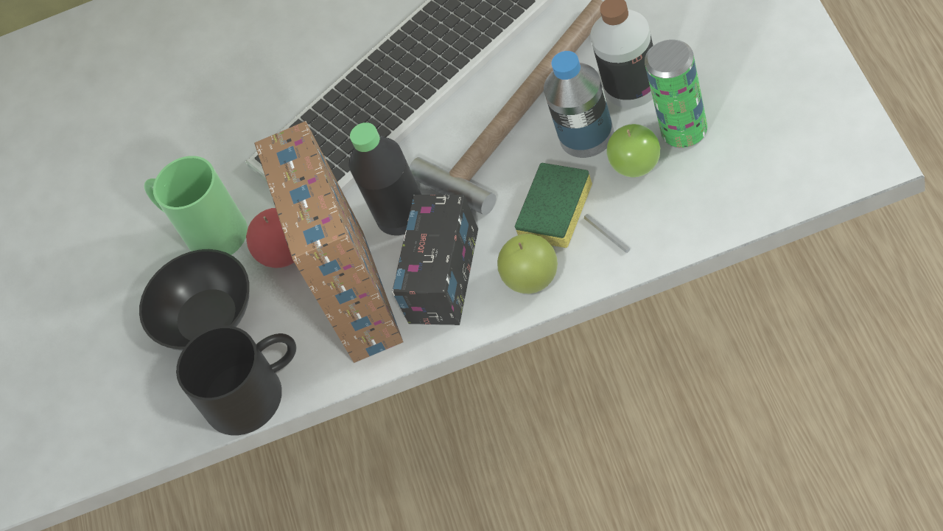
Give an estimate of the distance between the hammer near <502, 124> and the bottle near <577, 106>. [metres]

approximately 0.13m

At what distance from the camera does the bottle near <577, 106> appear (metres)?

approximately 1.84m

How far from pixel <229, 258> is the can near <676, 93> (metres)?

approximately 0.54m

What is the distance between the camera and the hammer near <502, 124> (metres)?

approximately 1.94m

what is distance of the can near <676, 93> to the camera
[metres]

approximately 1.80m

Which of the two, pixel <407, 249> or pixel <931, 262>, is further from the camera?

pixel <931, 262>

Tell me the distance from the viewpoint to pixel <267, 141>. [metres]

approximately 1.75m

